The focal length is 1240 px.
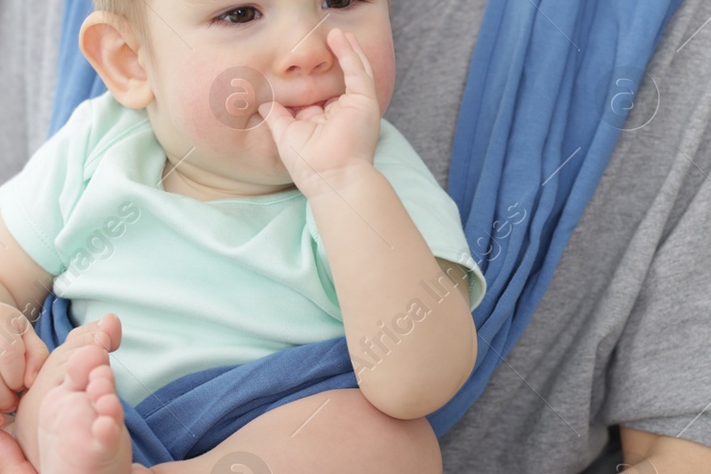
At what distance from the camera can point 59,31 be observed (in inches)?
39.3

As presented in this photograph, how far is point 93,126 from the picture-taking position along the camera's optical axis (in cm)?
86

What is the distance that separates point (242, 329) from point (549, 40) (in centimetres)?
29

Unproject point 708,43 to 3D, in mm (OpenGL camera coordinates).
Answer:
(238, 130, -831)

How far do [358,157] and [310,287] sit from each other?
0.09 m

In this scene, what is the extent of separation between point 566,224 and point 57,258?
1.12 ft

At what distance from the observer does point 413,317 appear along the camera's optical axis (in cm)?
71

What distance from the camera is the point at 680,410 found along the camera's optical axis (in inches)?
31.5

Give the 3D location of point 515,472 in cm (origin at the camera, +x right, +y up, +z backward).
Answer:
(11, -17, -86)

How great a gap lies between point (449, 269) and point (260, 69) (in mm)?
169

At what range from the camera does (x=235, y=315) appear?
0.77 metres

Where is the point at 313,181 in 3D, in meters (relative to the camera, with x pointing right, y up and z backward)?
(-0.02, 0.03, -0.74)

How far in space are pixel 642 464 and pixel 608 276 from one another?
0.43 feet

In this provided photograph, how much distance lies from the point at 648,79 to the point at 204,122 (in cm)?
30

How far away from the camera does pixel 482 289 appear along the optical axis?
78cm

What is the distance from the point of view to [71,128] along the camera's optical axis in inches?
34.3

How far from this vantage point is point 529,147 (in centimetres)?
84

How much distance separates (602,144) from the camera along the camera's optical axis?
835 millimetres
